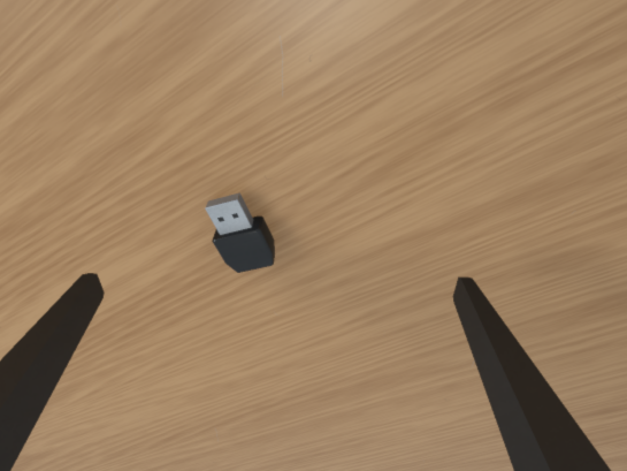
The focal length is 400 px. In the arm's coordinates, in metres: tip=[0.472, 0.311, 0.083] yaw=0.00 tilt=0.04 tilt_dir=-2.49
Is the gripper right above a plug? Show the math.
Plug: at (241, 234)
Going straight down, the gripper lands at: (284, 228)
Gap right in the image ≈ -0.014 m
Gap up in the image ≈ 0.004 m
Image right, in the arm's axes = (cos(yaw), sin(yaw)) = (cos(0.00), sin(0.00)) = (1.000, 0.000)
Image up, in the arm's axes = (-sin(yaw), cos(yaw)) = (0.000, 1.000)
Move = gap right × image right + gap up × image up = -0.014 × (1.000, 0.000) + 0.004 × (0.000, 1.000) = (-0.014, 0.004) m
Goal = tip + move = (0.472, 0.311) + (-0.014, 0.004) = (0.458, 0.315) m
Length of the move = √((-0.014)² + 0.004²) = 0.015 m
Lined up (within 0.02 m)? 0.015 < 0.02, so yes
